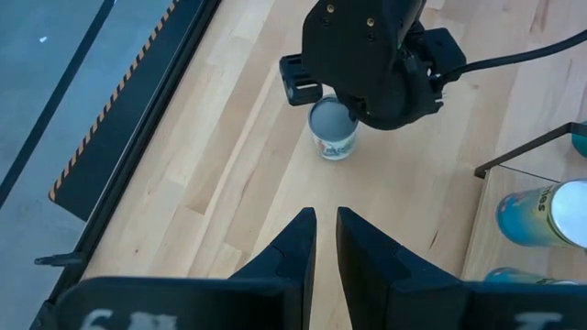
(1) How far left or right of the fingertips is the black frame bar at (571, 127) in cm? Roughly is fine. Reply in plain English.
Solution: The side offset from the fingertips to the black frame bar at (571, 127) works out to 24 centimetres to the right.
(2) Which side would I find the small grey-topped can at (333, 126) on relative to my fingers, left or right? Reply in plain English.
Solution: Horizontally, the small grey-topped can at (333, 126) is offset from the gripper to the right.
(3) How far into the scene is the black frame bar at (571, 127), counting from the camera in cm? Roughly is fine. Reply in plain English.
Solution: In camera coordinates, the black frame bar at (571, 127) has a depth of 27 centimetres.
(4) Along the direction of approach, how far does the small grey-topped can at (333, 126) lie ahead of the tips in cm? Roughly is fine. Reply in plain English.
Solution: In the pointing direction, the distance still to close between the jaws and the small grey-topped can at (333, 126) is 27 centimetres.
